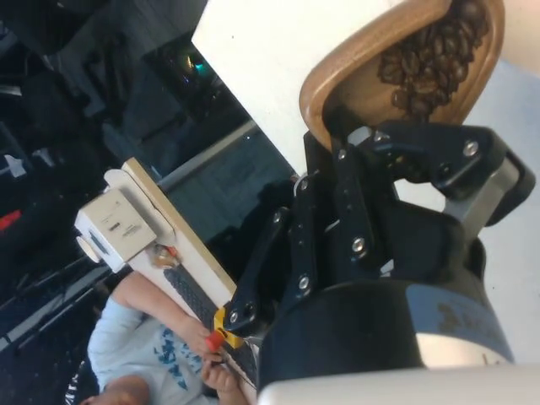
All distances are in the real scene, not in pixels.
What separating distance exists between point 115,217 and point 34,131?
1317 mm

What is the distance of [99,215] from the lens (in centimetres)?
109.1

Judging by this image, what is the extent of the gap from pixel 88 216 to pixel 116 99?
4.858ft

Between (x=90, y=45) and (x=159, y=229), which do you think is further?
(x=90, y=45)

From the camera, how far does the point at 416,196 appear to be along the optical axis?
48.1cm

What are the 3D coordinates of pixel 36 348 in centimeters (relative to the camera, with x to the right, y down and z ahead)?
(-158.2, 92.6, 348.2)

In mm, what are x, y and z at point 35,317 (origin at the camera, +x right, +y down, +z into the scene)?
(-1596, 717, 3488)

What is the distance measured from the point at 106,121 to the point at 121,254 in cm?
149.2

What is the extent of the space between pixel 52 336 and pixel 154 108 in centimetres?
266.8

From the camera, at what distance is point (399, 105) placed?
226 mm

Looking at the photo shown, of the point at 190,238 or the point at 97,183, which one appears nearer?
the point at 190,238

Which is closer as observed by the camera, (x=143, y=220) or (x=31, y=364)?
(x=143, y=220)

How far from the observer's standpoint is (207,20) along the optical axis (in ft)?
1.800

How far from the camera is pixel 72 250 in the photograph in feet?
8.197

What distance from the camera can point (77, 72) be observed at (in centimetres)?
261.7

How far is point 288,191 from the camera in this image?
174.9 centimetres

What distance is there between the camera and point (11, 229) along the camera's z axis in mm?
2057

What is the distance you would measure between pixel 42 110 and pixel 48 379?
2118mm

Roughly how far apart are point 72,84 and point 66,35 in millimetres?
1144

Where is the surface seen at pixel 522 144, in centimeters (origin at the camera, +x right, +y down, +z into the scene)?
(18.1, -4.8, 37.3)

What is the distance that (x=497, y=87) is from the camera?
14.18 inches

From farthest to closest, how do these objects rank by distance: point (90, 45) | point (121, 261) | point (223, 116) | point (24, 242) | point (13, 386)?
point (13, 386) > point (90, 45) > point (24, 242) > point (223, 116) > point (121, 261)

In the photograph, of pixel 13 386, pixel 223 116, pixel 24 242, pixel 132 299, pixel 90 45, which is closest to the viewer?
pixel 223 116
